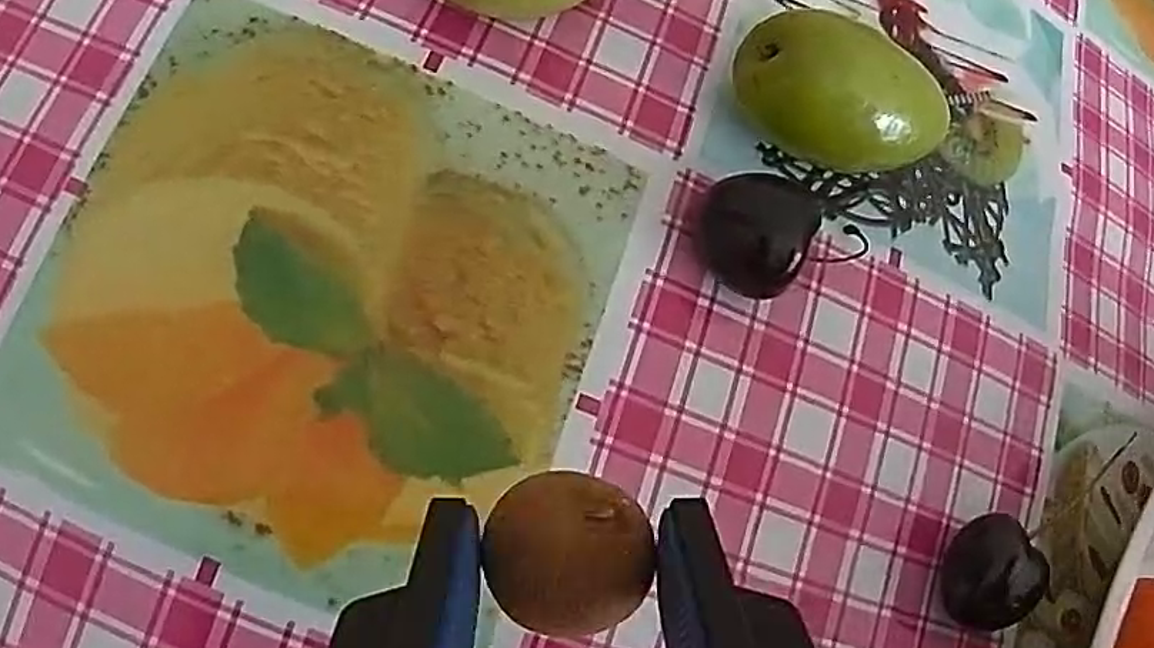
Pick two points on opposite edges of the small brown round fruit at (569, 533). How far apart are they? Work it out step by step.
Physical size: about 2.4 cm
Edges: (569, 471), (569, 637)
Apparent size = 637 - 471 = 166 px
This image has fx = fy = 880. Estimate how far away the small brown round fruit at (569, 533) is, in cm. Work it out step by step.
Distance from the camera = focal length * physical size / apparent size = 880 * 2.4 / 166 = 12.7 cm
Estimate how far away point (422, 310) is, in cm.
17.7
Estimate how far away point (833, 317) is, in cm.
20.2
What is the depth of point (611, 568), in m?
0.118
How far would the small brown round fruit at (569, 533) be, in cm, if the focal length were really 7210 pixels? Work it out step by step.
Distance from the camera = focal length * physical size / apparent size = 7210 * 2.4 / 166 = 104.2 cm
